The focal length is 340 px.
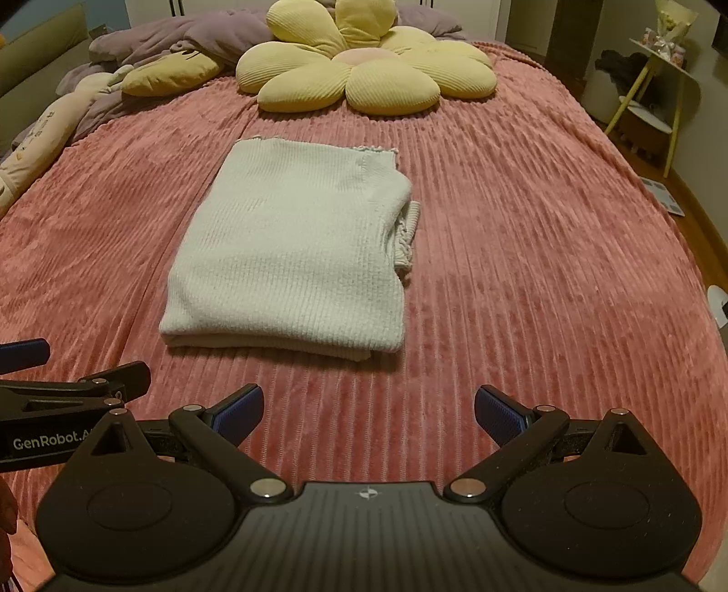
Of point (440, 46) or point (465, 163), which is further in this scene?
point (440, 46)

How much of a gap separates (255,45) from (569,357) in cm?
78.9

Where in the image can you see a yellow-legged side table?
(674,130)

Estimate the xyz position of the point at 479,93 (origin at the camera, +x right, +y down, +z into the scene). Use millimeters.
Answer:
(195, -374, 487)

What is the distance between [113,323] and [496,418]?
34.3 centimetres

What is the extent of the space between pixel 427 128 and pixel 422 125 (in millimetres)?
11

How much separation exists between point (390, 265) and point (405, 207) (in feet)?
0.330

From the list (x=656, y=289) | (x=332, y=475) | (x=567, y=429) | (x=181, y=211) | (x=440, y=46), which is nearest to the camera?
(x=567, y=429)

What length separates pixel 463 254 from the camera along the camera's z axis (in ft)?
1.017

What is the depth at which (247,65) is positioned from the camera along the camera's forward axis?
1.749 feet

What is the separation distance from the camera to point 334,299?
0.803 feet

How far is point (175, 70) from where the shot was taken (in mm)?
579

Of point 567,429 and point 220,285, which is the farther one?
point 220,285

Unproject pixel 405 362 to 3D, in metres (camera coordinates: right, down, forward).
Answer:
(0.028, 0.041, 0.253)

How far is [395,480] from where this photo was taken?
0.669 feet

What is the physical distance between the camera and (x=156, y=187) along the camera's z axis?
1.364 feet

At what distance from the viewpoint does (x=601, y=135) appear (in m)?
0.490

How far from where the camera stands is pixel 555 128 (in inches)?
18.05

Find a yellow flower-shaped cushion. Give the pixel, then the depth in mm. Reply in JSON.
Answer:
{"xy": [364, 68], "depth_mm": 474}
